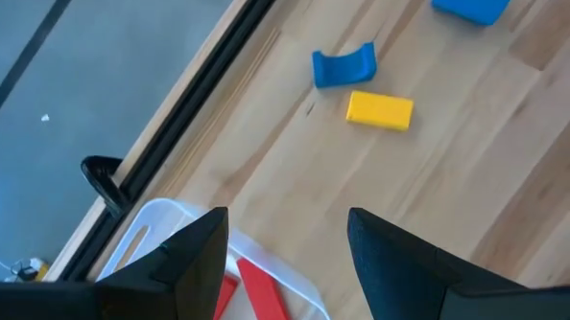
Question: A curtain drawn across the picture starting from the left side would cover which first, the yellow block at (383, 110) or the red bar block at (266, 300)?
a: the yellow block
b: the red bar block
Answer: b

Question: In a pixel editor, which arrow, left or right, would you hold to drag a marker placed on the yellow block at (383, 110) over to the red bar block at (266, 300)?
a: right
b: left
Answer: b

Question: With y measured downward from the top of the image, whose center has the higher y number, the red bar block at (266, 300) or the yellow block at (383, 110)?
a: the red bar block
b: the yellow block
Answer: a

